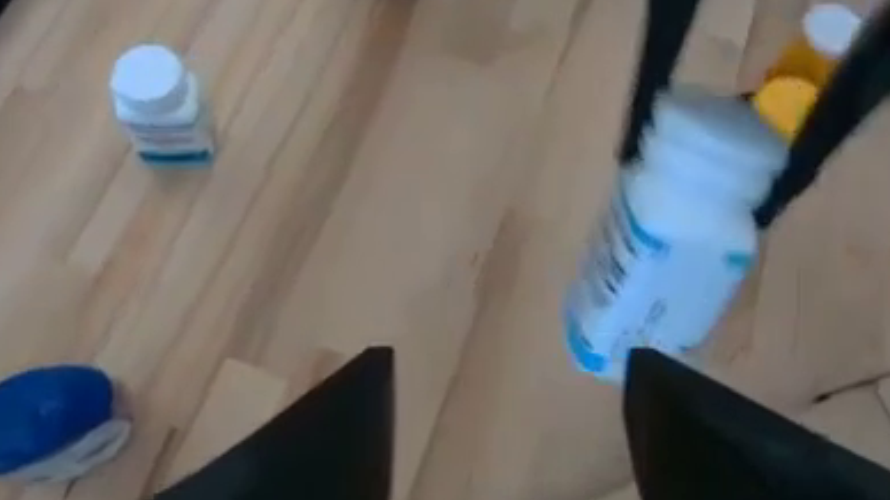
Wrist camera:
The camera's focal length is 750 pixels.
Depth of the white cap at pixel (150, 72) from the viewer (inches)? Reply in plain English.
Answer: Approximately 16.9 inches.
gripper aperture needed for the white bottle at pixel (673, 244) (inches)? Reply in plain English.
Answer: I'd say 1.7 inches.
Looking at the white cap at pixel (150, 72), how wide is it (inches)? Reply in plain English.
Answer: I'd put it at 1.7 inches.
